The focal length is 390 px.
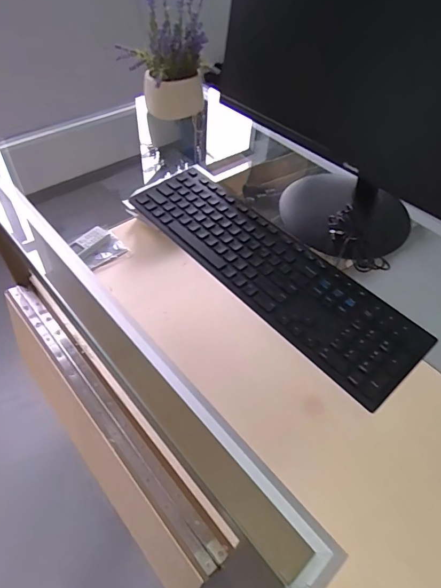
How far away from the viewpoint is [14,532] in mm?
1373

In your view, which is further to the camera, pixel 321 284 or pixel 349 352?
pixel 321 284

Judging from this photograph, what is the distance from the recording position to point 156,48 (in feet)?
2.403

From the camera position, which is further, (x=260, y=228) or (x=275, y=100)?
(x=275, y=100)

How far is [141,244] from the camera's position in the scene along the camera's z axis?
3.264 feet

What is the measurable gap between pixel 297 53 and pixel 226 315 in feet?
1.914

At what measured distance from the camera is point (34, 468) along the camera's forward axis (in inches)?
56.68

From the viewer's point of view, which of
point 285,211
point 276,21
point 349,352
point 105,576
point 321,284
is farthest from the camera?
point 105,576

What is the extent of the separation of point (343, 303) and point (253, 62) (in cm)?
58.3

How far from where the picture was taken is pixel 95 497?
1.356 m

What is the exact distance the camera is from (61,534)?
4.390ft

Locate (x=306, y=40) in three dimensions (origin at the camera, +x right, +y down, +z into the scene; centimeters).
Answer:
(18.3, -53.9, 82.1)

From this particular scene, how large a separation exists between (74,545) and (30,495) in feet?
0.825

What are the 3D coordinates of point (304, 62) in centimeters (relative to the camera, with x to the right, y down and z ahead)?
(18.4, -51.0, 85.3)

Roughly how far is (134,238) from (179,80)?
1.280ft

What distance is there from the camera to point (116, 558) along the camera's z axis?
1.269 meters

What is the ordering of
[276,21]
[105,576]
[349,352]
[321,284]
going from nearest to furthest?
1. [349,352]
2. [321,284]
3. [276,21]
4. [105,576]

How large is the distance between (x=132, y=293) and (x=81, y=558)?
1002 millimetres

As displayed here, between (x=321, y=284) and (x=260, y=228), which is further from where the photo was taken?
(x=260, y=228)

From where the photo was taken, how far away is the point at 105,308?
1.600ft

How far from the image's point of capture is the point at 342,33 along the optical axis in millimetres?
847

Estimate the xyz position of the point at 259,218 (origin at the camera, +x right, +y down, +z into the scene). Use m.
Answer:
(0.057, -0.110, 0.566)

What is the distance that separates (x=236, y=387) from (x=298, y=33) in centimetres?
73.4
